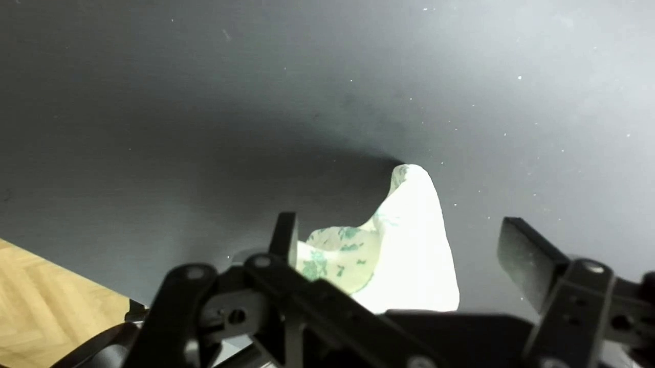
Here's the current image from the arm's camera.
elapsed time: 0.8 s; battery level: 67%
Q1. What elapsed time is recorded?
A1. The recorded elapsed time is 0.8 s.

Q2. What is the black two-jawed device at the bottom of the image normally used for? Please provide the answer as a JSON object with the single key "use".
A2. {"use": "grasping and holding objects"}

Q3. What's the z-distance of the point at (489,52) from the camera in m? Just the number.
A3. 0.380

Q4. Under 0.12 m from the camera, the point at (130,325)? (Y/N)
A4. N

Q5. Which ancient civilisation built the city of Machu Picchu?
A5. The Inca civilisation

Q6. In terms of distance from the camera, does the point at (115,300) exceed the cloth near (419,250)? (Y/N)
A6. Y

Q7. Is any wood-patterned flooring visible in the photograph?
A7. Yes, wood-patterned flooring is visible.

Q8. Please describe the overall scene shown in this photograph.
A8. A black gripper extends into the lower part of the view, above a dark, speckled surface. A crumpled, pale piece of fabric-like material with green markings lies near the gripper's jaws. A section of light wooden flooring is visible in the lower left corner.

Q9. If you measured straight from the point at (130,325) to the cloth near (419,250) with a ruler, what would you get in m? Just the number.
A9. 0.216

